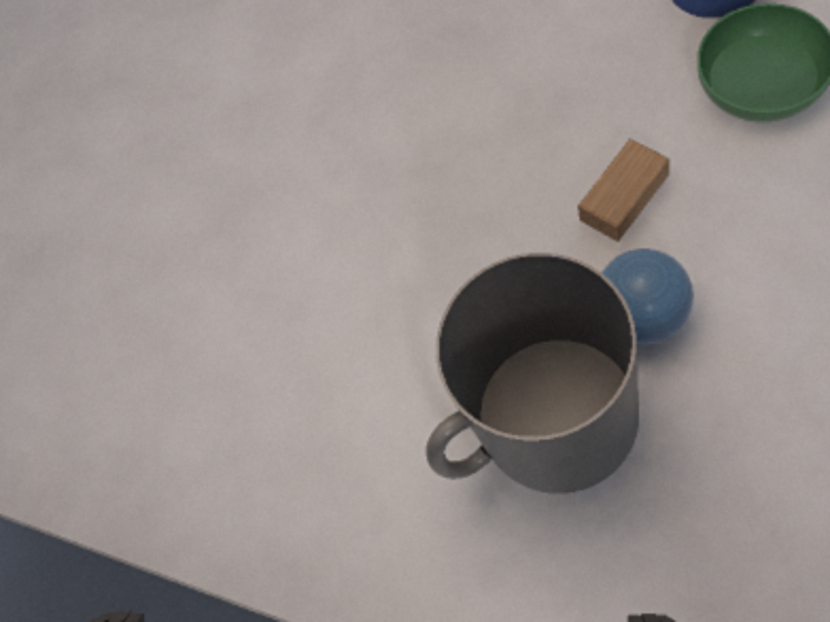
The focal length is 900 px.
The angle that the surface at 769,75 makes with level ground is 0 deg.
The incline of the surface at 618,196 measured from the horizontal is 0 deg.
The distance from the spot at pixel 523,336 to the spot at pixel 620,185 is 12 cm.
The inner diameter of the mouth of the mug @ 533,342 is 9 cm.
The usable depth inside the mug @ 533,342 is 12 cm.
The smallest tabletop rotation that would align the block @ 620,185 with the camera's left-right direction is 51 deg.
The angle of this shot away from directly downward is 27 deg.
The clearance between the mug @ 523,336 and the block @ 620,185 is 7 cm.
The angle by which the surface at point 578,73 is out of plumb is 90 deg.
